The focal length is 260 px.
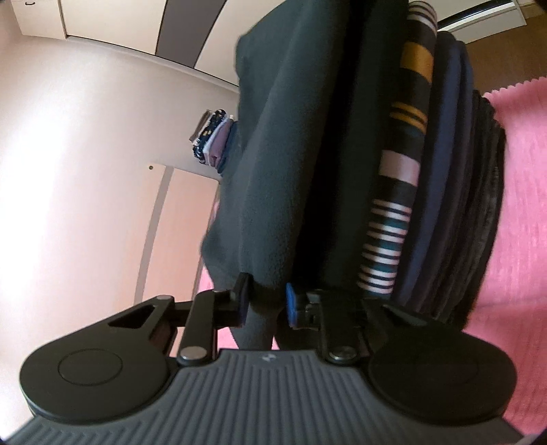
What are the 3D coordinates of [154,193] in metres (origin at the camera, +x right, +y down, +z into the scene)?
(-0.716, -0.174, 1.416)

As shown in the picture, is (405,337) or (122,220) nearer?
(405,337)

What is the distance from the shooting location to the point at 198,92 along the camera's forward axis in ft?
5.417

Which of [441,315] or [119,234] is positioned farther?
[119,234]

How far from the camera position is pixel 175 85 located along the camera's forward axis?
1.560m

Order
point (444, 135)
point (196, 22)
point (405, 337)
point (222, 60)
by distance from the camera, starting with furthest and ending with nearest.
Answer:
point (222, 60)
point (196, 22)
point (444, 135)
point (405, 337)

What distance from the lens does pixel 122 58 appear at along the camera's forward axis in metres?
1.308

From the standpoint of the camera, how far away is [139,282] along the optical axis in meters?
1.326

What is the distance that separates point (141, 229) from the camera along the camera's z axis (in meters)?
1.365

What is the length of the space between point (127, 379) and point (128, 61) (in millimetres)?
2027

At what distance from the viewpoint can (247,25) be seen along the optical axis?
1.128 meters

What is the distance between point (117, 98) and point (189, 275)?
50.66 inches

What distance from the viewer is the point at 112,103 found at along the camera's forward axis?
4.319ft

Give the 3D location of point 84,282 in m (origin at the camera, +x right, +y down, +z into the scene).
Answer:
(-1.141, 0.364, 1.196)

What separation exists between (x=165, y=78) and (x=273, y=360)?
1.968 metres

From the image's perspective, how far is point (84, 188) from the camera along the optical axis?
4.060 feet

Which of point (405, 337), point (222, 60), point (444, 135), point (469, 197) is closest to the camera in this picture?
point (405, 337)

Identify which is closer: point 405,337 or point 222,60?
point 405,337

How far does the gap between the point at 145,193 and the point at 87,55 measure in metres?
1.203

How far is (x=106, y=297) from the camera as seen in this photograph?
1.256 meters

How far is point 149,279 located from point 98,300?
1.249 ft

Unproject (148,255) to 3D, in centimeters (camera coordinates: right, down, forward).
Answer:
(-73.4, 19.4, 137.0)

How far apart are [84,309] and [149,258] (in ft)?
1.887
